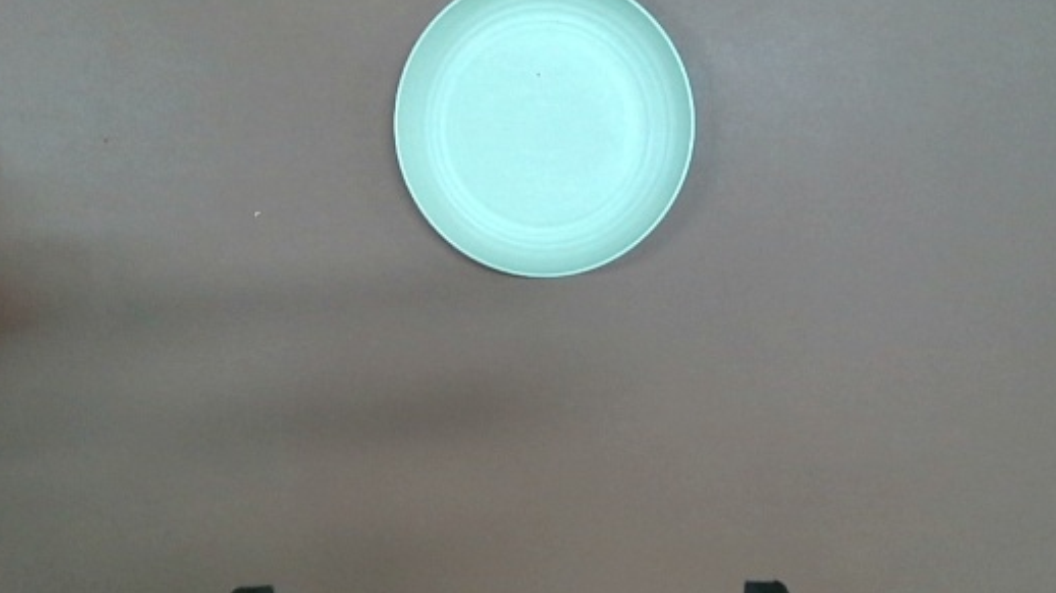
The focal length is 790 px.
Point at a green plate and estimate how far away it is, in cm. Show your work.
Position in the image: (543, 102)
Edge pixels: (437, 16), (651, 230)
Apparent span = √((651 − 437)² + (230 − 16)²) = 303 px
True span ≈ 22.6 cm
Depth = focal length × true span / apparent span = 790 × 22.6 / 303 = 58.9 cm
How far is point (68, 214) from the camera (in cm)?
63.4
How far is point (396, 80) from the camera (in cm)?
60.8
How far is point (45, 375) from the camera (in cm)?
66.1
